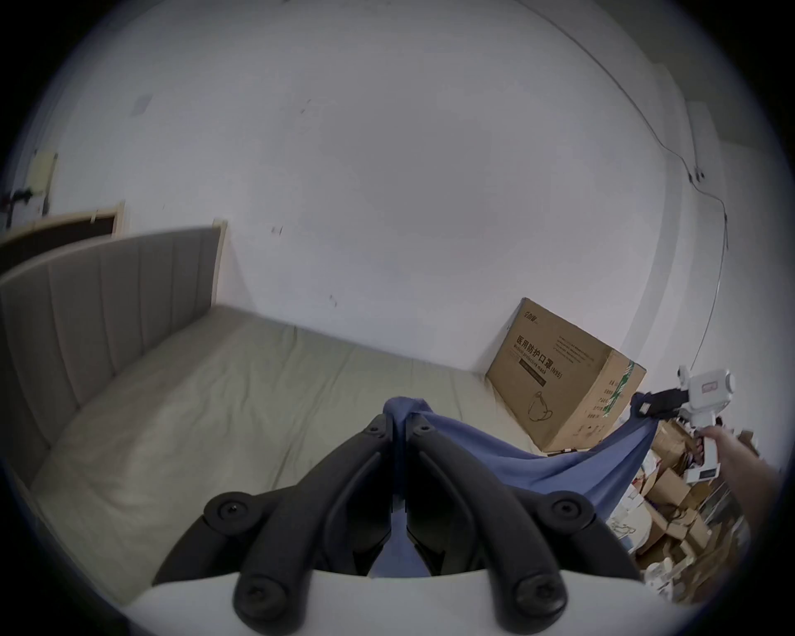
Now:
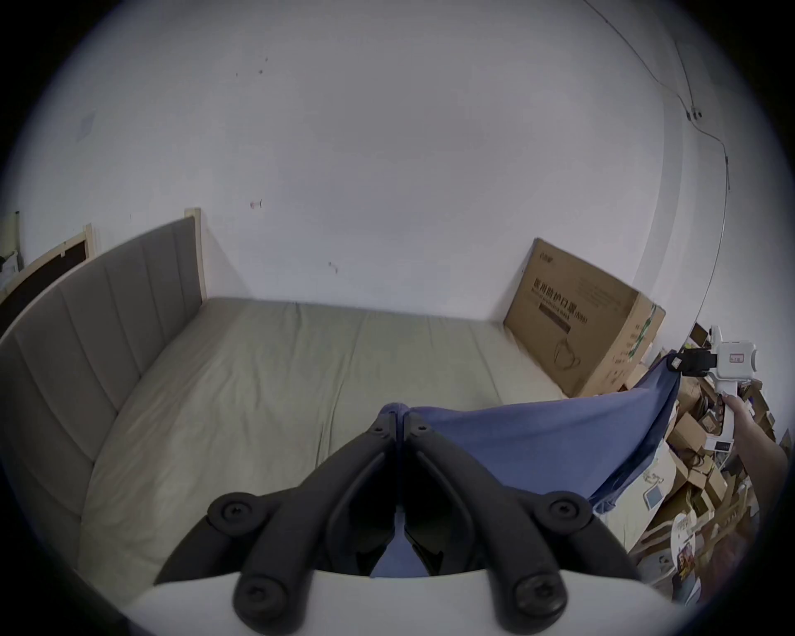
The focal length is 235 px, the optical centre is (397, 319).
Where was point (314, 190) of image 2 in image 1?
[329, 229]
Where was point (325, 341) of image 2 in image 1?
[315, 363]
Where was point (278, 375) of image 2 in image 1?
[267, 382]
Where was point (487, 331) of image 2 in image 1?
[468, 380]
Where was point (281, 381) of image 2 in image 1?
[269, 387]
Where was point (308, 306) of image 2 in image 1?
[305, 331]
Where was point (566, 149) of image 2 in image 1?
[560, 215]
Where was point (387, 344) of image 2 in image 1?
[370, 376]
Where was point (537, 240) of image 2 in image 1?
[524, 299]
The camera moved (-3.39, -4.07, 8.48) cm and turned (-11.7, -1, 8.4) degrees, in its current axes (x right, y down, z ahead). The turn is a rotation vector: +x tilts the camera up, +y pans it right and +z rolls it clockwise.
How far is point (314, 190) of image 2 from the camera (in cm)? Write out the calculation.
In image 1: (329, 229)
Lens distortion: too large to triangulate
Estimated depth ≈ 74.8 cm
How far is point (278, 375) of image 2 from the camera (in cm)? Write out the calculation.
In image 1: (267, 382)
Lens distortion: too large to triangulate
Estimated depth ≈ 58.2 cm
